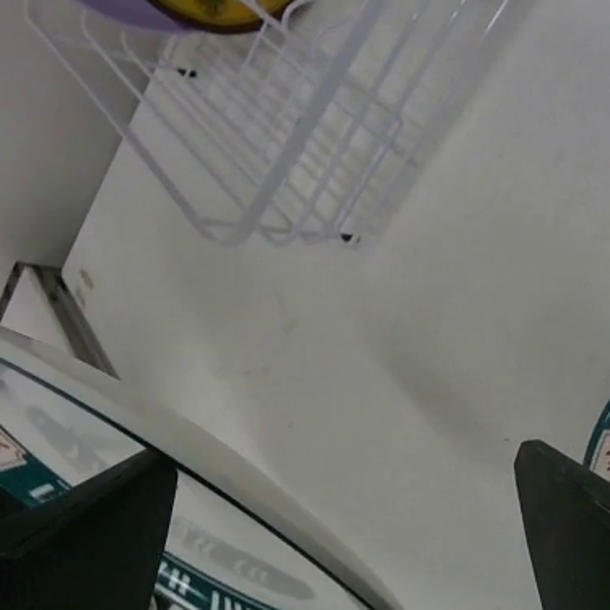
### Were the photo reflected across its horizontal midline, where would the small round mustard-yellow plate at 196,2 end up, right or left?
left

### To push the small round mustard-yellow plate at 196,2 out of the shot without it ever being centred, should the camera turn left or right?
right

